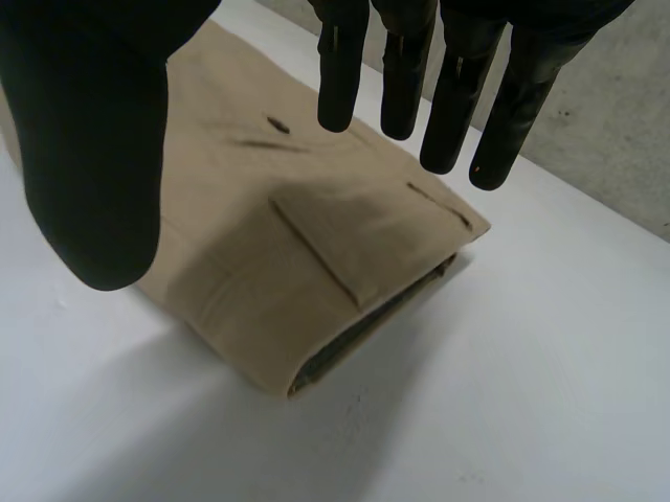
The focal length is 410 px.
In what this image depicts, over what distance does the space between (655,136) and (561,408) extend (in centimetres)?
41.7

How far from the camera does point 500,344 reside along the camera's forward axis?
33.1 centimetres

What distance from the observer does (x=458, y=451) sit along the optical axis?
0.26 metres

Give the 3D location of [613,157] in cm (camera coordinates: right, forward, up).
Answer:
(38.1, 55.1, 12.2)

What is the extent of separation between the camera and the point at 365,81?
647 millimetres

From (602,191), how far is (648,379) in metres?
0.31

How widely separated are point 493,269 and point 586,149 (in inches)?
11.92

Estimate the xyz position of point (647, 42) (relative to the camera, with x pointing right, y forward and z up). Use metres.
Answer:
(0.384, 0.497, 0.250)

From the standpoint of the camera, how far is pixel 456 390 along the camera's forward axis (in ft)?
0.95

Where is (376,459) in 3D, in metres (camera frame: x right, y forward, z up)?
(0.027, 0.242, -0.126)

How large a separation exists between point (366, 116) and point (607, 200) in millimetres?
355

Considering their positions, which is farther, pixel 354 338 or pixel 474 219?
pixel 474 219

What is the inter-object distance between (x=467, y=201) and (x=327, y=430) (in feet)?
1.01

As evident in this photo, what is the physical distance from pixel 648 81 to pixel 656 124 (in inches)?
2.18

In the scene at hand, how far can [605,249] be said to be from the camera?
479 millimetres

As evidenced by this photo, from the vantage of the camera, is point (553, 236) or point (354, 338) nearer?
point (354, 338)

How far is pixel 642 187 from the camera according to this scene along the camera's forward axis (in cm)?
54.3

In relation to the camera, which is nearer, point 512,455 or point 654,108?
point 512,455

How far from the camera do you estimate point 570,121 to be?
22.30 inches

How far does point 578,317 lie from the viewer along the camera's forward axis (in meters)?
0.38

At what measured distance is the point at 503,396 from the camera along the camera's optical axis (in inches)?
11.63
